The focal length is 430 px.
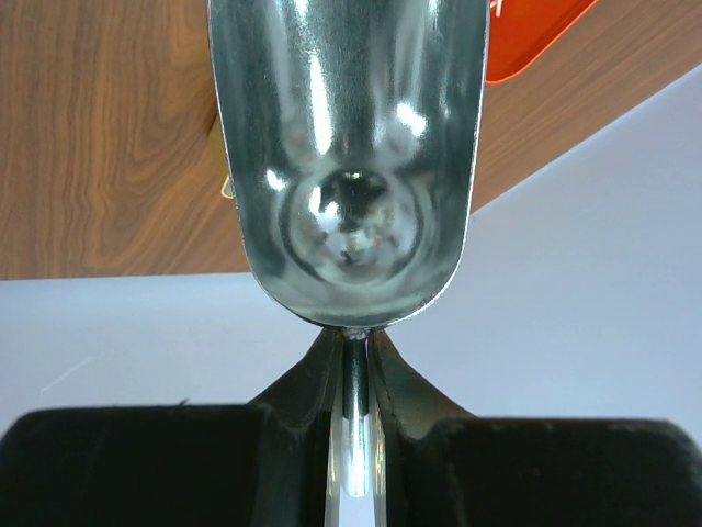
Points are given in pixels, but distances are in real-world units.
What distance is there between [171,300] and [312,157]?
57.6cm

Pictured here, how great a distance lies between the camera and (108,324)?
1.767ft

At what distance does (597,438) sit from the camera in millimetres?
32

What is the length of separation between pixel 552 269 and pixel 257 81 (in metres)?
0.636

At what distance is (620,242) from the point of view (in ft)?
1.893

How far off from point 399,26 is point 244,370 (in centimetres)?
61.4

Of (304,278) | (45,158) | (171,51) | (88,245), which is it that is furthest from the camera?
(88,245)

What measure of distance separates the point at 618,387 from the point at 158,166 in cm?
61.8

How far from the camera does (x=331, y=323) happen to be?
11.4cm

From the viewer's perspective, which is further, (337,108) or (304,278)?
(304,278)

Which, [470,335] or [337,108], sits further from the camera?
[470,335]

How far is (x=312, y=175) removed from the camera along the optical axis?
98 millimetres

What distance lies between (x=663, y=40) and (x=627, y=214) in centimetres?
21.7

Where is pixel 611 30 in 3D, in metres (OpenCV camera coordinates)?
(0.228, -0.218, 0.386)

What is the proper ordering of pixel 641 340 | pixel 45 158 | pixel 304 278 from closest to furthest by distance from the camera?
1. pixel 304 278
2. pixel 45 158
3. pixel 641 340

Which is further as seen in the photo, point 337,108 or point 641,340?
point 641,340

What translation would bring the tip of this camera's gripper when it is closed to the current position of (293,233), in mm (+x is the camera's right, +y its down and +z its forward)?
(-15, -27, -44)

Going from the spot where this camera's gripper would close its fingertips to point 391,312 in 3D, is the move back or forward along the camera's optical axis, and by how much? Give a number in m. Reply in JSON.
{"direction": "back", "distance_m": 0.033}

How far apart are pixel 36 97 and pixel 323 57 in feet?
0.876

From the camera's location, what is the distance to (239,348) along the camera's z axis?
649 millimetres

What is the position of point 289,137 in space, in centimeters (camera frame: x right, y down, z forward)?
(-1.5, -2.9, 9.4)

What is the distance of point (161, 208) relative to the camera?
0.414 m

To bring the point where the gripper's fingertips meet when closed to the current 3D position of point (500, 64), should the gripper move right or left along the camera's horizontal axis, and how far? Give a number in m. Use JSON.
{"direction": "right", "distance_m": 0.102}

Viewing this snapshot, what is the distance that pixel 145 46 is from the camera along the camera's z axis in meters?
0.254

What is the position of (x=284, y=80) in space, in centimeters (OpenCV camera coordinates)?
(-1.5, -3.9, 8.8)

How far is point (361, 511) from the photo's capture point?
65.8 cm

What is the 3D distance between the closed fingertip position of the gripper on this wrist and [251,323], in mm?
561
